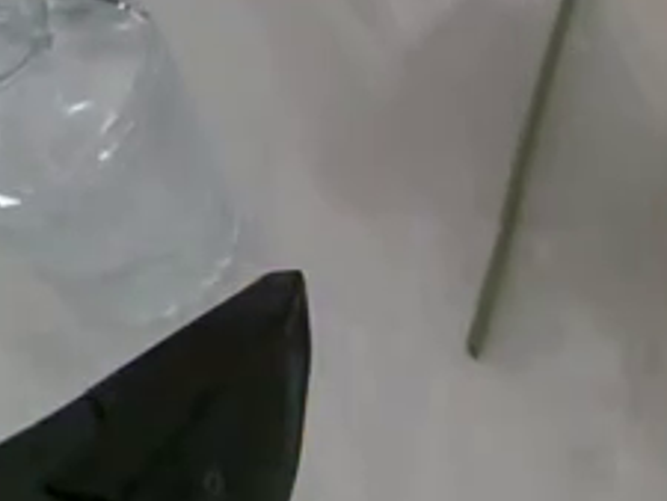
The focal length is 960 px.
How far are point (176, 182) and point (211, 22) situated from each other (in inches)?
4.73

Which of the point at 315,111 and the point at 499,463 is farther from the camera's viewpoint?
the point at 315,111

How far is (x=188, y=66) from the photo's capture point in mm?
348

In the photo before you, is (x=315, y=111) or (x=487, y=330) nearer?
(x=487, y=330)

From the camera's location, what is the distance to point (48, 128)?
228 millimetres

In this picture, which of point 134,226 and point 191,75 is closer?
point 134,226

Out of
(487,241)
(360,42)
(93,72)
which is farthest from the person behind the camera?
(360,42)

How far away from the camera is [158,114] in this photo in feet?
0.789

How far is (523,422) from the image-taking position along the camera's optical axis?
245 mm

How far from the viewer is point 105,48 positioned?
0.766ft

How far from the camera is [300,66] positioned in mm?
332

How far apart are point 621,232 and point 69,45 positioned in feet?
0.502

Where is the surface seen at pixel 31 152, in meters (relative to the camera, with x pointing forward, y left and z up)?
(0.228, 0.069, 0.023)

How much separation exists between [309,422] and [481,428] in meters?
0.046

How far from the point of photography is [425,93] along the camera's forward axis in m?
0.310

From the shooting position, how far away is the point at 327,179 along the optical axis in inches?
11.94

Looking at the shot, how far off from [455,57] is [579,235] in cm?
8.3

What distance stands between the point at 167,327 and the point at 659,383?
142 mm

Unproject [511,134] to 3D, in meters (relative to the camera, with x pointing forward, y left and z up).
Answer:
(0.291, -0.056, 0.036)

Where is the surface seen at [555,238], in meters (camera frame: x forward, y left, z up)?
(0.268, -0.064, 0.004)

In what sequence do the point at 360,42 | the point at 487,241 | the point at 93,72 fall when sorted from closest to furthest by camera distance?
the point at 93,72, the point at 487,241, the point at 360,42

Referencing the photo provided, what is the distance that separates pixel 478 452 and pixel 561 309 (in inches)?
1.74

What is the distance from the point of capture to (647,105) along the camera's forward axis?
282 mm
